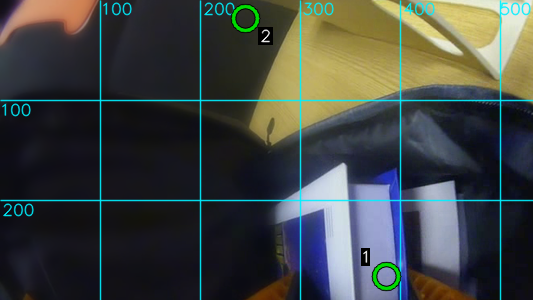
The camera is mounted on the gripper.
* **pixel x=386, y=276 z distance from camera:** 0.09m
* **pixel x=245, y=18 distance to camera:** 0.50m
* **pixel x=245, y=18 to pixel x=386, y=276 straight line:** 0.57m
